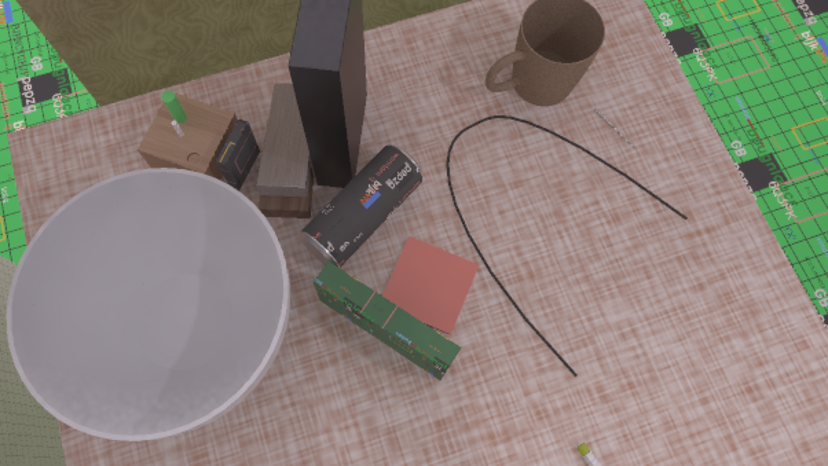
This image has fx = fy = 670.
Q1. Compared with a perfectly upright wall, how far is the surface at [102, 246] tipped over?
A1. About 36 degrees

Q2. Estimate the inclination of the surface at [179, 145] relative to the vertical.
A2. About 90 degrees

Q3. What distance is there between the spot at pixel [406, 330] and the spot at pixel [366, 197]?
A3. About 6 inches

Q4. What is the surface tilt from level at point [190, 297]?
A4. About 0 degrees

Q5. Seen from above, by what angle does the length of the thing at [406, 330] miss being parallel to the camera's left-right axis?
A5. About 33 degrees

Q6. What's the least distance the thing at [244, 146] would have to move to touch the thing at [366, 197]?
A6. About 4 inches

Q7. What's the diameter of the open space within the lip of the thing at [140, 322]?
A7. About 9 inches

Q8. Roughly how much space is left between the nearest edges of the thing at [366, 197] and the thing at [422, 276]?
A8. About 1 inch

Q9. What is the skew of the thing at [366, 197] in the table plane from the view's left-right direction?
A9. About 49 degrees

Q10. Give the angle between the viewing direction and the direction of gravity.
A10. About 19 degrees

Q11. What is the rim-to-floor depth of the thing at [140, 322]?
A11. About 4 inches

